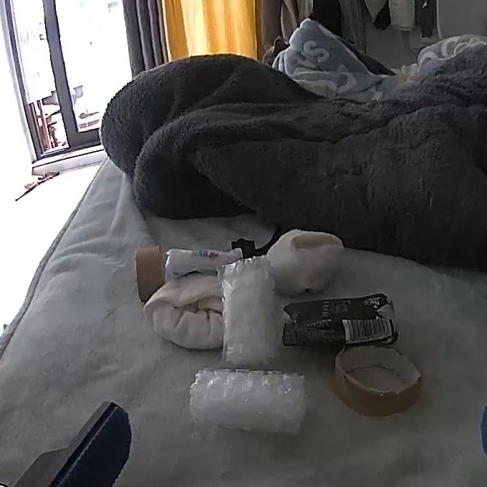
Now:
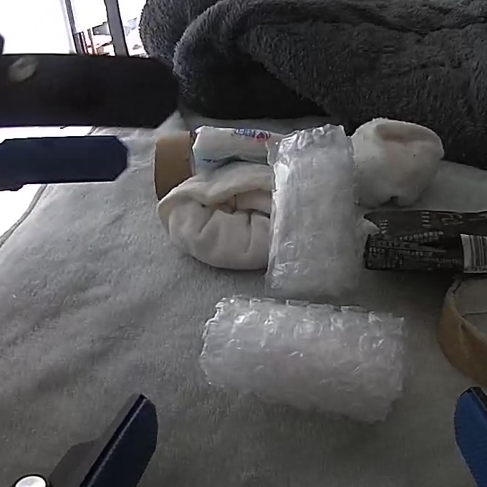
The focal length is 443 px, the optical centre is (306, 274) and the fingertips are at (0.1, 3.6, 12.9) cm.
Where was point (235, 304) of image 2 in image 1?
[207, 374]
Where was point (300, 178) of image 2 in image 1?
[239, 291]
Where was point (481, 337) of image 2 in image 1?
[355, 383]
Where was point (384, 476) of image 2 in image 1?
[303, 464]
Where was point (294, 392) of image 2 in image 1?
[243, 421]
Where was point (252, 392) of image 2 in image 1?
[220, 423]
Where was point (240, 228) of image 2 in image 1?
[202, 322]
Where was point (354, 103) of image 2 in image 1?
[279, 209]
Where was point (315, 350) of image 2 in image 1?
[254, 396]
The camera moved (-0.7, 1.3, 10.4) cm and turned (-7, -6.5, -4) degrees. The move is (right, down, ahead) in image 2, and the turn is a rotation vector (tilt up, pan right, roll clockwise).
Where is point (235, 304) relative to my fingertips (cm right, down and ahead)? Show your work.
Match in image 1: (207, 374)
Lens distortion: too large to triangulate
Depth by eye ≈ 14.4 cm
Right of the camera = (x − centre x) × depth / focal length = (235 − 306) × 14.4 / 443 = -2.3 cm
Down from the camera = (y − centre y) × depth / focal length = (304 − 274) × 14.4 / 443 = 1.0 cm
Offset = (right, down, depth) − fingertips = (-2.3, 1.0, 14.4) − (0.1, 3.6, 12.9) = (-2.4, -2.6, 1.5) cm
Between the fingers? no
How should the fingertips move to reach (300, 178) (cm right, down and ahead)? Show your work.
Match in image 1: (239, 291)
Lens distortion: small
Corrected for the turn = (239, 291) rotated by (7, 6.5, 4) degrees = (291, 234)
Shift in y = 234 − 178 = 56 px
Pixels from centre = 234 − 274 = -40 px
Depth = (focal length × move down − pixels from centre × move ahead) / shift = (443 × 1.3 − (-40) × 10.4) / 56 = (575.9 − (-416)) / 56 = 991.9 / 56 = 17.7 cm
Right of the camera = (x − centre x) × depth / focal length = (300 − 306) × 17.7 / 443 = -0.2 cm
Down from the camera = (y − centre y) × depth / focal length = (178 − 274) × 17.7 / 443 = -3.8 cm
Offset = (right, down, depth) − fingertips = (-0.2, -3.8, 17.7) − (0.1, 3.6, 12.9) = (-0.3, -7.4, 4.8) cm
Between the fingers? no
